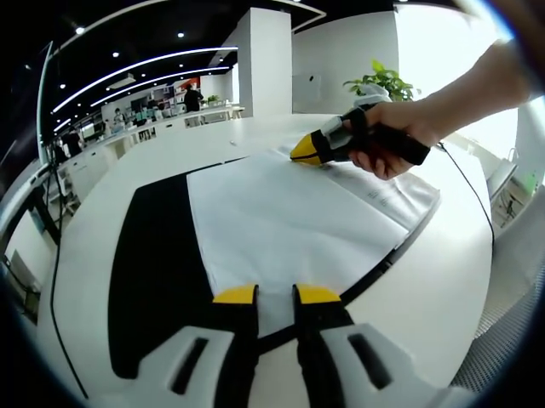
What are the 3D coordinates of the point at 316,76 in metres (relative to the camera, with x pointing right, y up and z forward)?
(0.769, 2.354, 2.609)

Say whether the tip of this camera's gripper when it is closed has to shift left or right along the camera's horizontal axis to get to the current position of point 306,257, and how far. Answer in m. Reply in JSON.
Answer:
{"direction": "right", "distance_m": 0.023}

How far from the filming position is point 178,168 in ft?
1.101

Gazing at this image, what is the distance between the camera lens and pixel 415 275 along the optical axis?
0.116 meters

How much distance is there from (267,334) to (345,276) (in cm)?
7.2

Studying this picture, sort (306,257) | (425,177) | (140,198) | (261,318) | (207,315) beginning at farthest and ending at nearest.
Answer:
(425,177) → (140,198) → (306,257) → (261,318) → (207,315)

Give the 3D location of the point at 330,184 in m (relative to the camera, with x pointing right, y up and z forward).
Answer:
(0.076, 0.026, 0.233)

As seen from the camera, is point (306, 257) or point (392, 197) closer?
point (306, 257)

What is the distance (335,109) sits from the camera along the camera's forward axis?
2.622 m

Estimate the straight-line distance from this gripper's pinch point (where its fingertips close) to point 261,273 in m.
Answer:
0.022

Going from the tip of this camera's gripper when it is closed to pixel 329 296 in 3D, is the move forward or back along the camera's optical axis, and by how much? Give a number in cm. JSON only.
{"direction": "back", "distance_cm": 2.8}

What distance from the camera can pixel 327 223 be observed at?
6.84 inches

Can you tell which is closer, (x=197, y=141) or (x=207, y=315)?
(x=207, y=315)

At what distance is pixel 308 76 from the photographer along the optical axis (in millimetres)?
2767

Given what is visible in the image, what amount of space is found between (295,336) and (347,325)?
49 mm

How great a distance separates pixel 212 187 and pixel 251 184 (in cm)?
6.0

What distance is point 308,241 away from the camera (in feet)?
0.513

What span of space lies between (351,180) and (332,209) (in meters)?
0.082

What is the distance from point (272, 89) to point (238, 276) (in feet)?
9.967

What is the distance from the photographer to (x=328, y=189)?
0.732ft

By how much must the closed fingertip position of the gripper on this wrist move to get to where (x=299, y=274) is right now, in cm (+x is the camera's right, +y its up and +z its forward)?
(1.6, 0.5, 1.4)

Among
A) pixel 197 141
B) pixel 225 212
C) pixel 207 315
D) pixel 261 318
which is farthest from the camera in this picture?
pixel 197 141

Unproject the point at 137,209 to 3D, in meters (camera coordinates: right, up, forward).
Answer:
(-0.208, -0.008, 0.215)

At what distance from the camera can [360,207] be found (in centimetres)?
18.9

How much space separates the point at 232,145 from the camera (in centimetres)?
44.9

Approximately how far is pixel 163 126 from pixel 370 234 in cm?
238.6

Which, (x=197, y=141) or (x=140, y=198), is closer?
(x=140, y=198)
